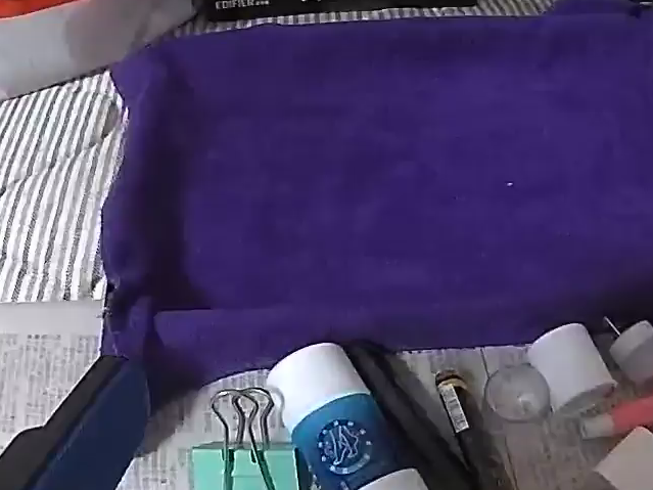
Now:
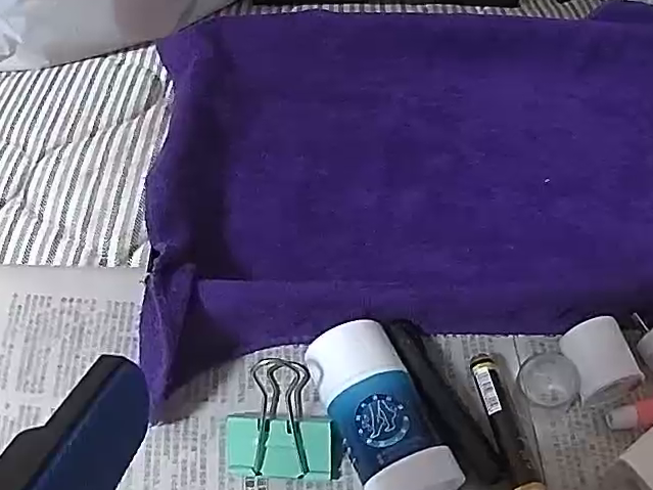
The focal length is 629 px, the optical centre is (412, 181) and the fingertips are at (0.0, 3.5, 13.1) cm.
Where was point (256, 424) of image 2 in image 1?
[221, 455]
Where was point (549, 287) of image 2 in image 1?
[520, 295]
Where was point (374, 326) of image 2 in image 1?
[335, 349]
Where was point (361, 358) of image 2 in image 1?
[322, 383]
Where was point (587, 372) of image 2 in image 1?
[556, 383]
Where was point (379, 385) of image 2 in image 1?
[342, 409]
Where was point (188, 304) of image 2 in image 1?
[145, 338]
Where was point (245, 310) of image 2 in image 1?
[205, 339]
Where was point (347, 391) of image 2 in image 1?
[310, 417]
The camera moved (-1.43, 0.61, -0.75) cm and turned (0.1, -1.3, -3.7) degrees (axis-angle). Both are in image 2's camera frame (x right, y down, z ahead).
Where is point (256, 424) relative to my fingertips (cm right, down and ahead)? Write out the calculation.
In image 1: (221, 455)
Lens distortion: too large to triangulate
Depth by eye ~ 22.5 cm
Right of the camera ~ -6.1 cm
Down from the camera ~ 9.4 cm
Offset = (right, down, depth) - fingertips = (-6.1, 9.4, 22.5) - (0.0, 3.5, 13.1) = (-6.1, 5.9, 9.4) cm
Between the fingers? no
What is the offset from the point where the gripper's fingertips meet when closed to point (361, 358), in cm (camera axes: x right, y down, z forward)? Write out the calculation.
In image 1: (322, 383)
Lens distortion: too large to triangulate
Depth by eye ~ 23.4 cm
Right of the camera ~ -2.0 cm
Down from the camera ~ 6.8 cm
Offset = (right, down, depth) - fingertips = (-2.0, 6.8, 23.4) - (0.0, 3.5, 13.1) = (-2.0, 3.3, 10.3) cm
Between the fingers? no
